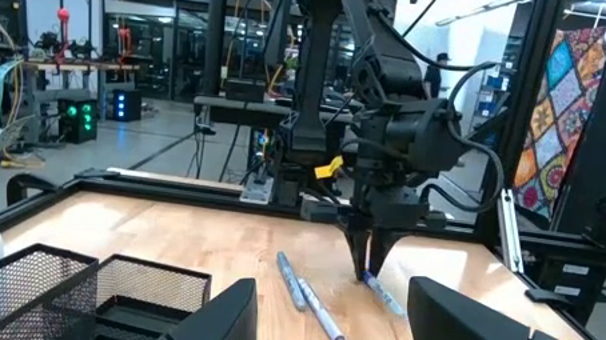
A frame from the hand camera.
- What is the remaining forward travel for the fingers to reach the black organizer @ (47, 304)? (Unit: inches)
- 7.1 inches
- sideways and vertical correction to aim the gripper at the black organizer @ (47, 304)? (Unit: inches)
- left by 7.5 inches, down by 4.5 inches
